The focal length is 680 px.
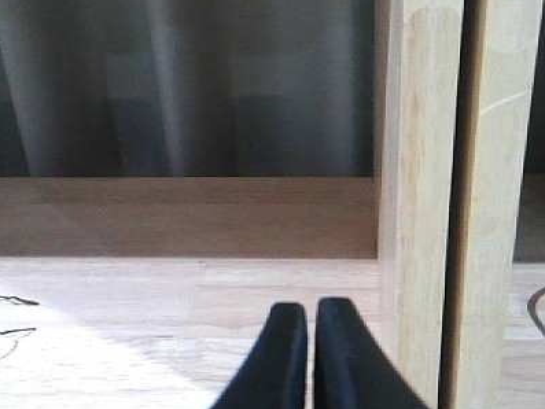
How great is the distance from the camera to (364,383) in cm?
8.8

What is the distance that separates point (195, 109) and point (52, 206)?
160mm

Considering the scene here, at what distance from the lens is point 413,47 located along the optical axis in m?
0.20

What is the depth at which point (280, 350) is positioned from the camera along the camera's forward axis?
0.318 feet

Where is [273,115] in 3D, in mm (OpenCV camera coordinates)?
(1, -83, 633)

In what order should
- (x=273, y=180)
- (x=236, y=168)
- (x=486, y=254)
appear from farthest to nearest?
(x=236, y=168) → (x=273, y=180) → (x=486, y=254)

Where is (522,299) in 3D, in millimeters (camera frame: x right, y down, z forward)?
(150, 57, 404)

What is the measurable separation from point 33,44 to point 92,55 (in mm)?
49

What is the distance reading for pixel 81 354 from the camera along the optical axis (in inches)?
15.17

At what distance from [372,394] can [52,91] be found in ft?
1.97

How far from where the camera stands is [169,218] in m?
0.52

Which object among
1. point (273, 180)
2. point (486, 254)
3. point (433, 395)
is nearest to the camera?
point (486, 254)

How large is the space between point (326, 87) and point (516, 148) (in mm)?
397

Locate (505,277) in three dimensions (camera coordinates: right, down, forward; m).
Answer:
(0.086, 0.027, 0.247)

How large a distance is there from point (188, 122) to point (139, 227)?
0.525ft

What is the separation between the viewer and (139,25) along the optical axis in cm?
60.5

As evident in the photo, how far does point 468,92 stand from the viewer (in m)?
0.22

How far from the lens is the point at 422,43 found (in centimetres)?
20.5

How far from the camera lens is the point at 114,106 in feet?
2.12

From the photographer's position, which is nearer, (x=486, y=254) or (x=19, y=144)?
(x=486, y=254)

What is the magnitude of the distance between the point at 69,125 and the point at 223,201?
0.20m

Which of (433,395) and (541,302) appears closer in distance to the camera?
(433,395)
